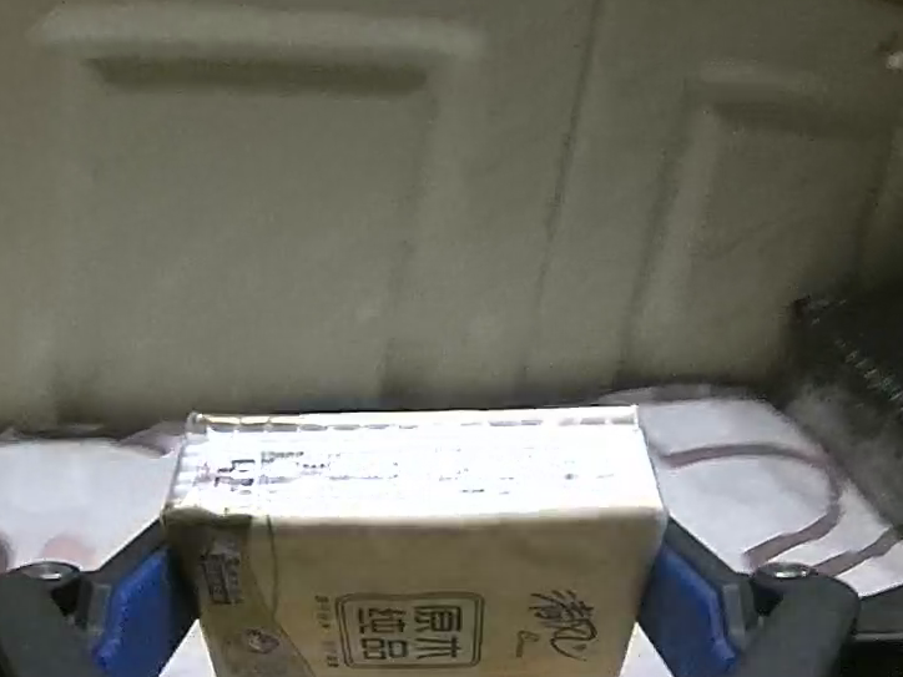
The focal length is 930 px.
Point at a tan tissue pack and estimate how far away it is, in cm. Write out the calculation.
Pixel: (346, 551)
Endpoints: (175, 557), (656, 548)
Apparent size = √((656 − 175)² + (557 − 548)²) = 481 px
Physical size ≈ 6.8 cm
Distance = focal length × physical size / apparent size = 930 × 6.8 / 481 = 13.1 cm
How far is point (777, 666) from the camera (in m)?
0.079
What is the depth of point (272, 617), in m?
0.132
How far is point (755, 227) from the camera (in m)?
0.584
